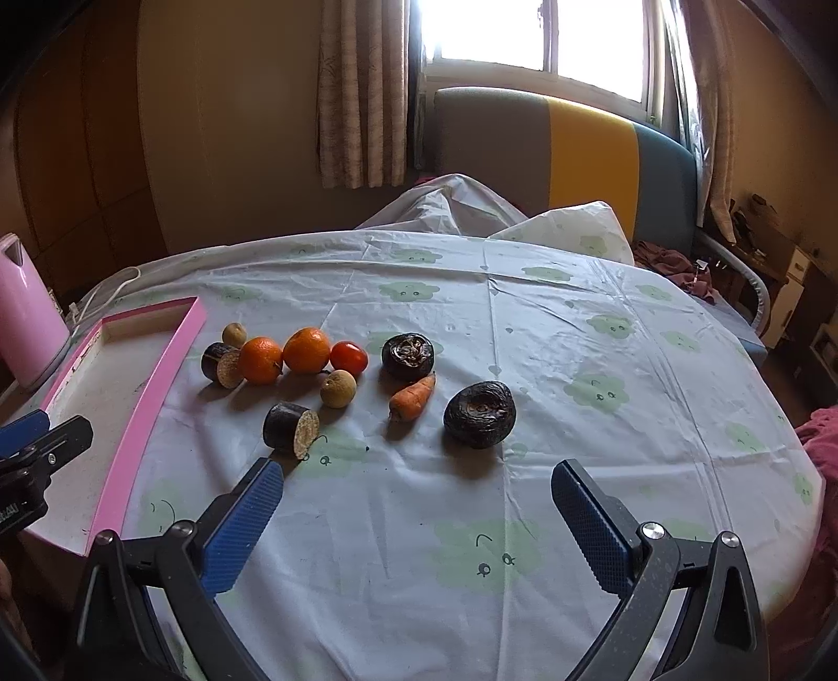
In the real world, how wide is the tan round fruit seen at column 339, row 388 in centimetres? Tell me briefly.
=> Approximately 2.3 centimeters.
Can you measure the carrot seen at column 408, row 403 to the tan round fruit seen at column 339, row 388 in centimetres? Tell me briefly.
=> approx 5.0 centimeters
